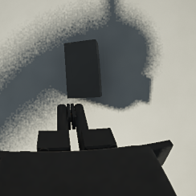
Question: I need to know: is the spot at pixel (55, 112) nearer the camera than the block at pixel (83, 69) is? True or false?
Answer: false

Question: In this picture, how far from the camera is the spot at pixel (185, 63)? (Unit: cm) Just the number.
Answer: 15.2

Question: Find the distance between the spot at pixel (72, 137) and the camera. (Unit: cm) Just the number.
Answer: 17.3

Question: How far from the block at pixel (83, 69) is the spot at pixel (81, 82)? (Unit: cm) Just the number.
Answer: 1.2

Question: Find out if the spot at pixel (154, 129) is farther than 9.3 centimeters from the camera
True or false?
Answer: true

